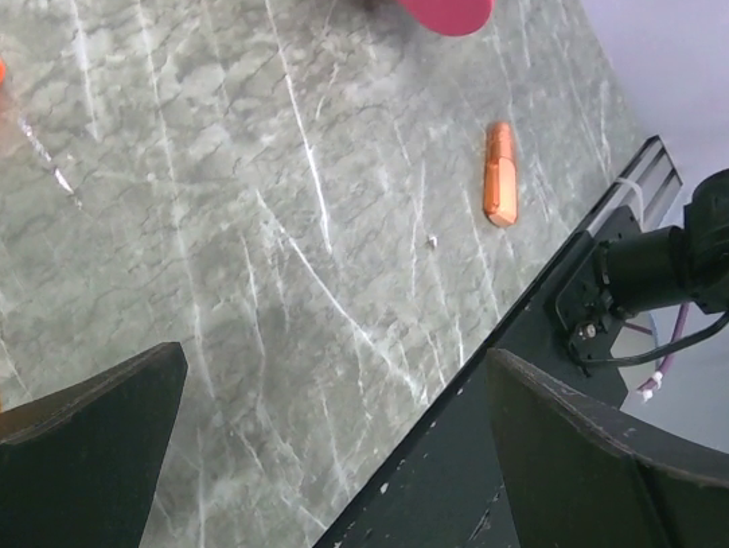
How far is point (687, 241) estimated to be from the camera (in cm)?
38.4

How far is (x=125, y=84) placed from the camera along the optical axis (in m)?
0.229

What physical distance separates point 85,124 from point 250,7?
122mm

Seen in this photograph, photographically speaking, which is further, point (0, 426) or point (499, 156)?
point (499, 156)

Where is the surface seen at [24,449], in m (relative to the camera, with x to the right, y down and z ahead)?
(-0.051, 0.026, 0.077)

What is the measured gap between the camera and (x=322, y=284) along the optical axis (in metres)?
0.269

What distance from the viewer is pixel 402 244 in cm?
31.4

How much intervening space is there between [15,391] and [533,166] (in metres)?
0.389

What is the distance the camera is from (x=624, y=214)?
508 mm

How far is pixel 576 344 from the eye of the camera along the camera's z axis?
39.3cm

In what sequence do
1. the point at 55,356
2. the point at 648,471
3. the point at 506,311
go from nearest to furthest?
the point at 648,471 < the point at 55,356 < the point at 506,311

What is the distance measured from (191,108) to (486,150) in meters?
0.229

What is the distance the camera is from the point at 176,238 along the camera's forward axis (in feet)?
0.739

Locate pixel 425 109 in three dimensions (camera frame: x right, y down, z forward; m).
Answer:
(0.041, -0.111, 0.362)

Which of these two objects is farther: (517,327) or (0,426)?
(517,327)

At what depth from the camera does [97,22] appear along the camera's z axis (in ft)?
0.746

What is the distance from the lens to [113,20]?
0.232m

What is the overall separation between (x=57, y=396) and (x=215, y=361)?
124 millimetres

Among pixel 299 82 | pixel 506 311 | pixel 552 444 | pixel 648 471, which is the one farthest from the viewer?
pixel 506 311

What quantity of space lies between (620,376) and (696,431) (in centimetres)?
14.8

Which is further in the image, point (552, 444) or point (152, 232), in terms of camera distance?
point (152, 232)

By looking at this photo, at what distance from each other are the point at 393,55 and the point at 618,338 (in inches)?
11.44

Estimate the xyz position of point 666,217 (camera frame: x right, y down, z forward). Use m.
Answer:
(0.336, -0.063, 0.592)
